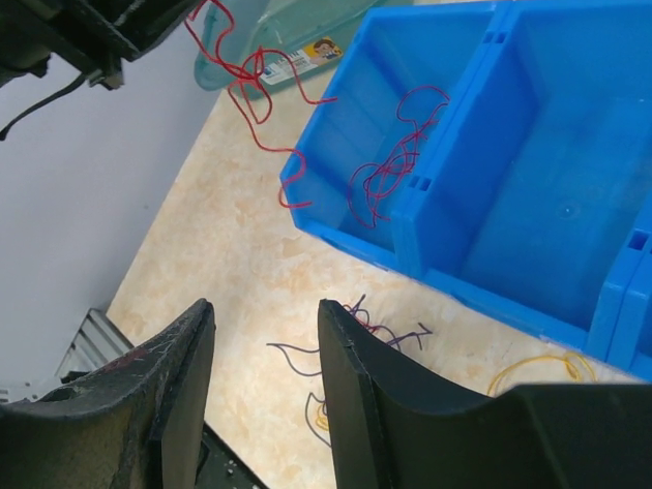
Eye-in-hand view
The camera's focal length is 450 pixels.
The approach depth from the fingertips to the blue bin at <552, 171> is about 9.0 in.
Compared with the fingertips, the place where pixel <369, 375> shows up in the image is lower.
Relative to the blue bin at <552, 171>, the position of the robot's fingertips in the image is lower.
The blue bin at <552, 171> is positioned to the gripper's right.
